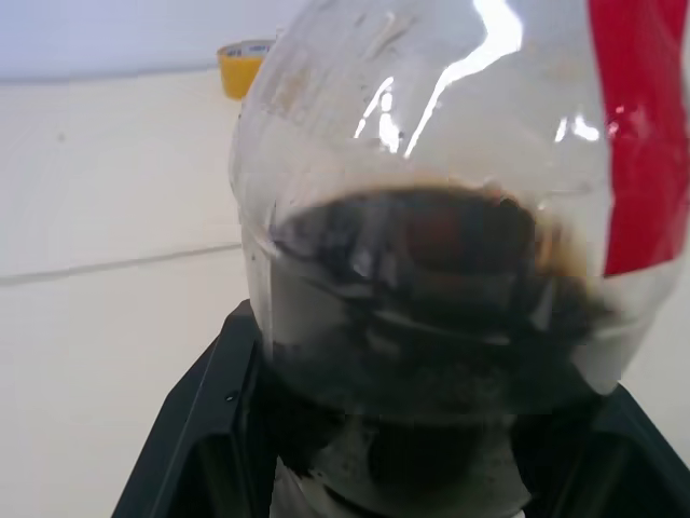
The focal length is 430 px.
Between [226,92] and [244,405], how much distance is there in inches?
16.59

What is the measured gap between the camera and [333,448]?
0.066 metres

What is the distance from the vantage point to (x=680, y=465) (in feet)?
0.202

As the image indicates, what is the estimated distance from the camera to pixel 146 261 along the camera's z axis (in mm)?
226

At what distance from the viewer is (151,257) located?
228 millimetres

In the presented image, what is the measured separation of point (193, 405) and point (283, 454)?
1.8 centimetres

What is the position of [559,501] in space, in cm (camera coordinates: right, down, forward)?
(3.5, 3.9, 6.7)

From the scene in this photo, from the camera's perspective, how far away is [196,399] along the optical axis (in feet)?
0.209

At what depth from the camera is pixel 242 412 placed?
6.3cm

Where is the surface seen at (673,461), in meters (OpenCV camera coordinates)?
(0.049, 0.030, 0.062)

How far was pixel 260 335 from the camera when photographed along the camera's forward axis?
0.070 meters

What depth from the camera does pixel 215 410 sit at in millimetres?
62

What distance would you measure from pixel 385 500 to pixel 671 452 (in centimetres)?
4.4

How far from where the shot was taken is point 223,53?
1.463ft

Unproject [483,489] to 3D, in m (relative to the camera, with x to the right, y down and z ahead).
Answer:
(0.023, 0.038, 0.069)
